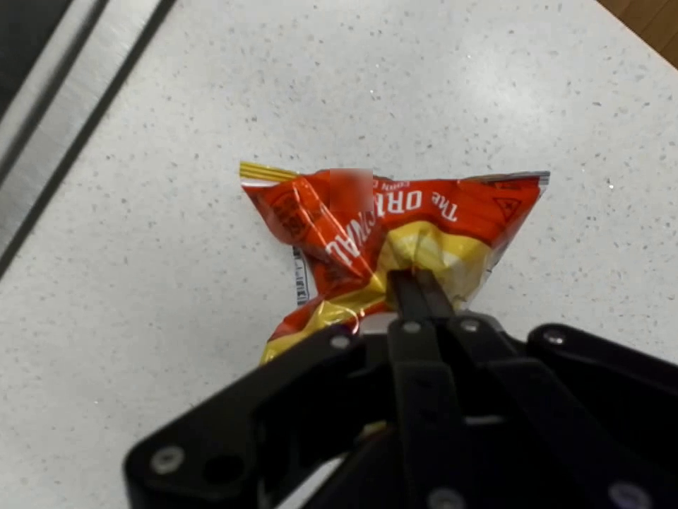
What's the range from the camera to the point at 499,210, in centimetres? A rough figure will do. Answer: 17
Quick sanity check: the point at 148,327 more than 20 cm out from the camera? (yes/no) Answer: Yes
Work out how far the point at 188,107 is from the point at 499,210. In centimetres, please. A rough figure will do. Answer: 21
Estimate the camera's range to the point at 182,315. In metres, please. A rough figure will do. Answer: 0.33
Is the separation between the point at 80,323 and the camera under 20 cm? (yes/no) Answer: No
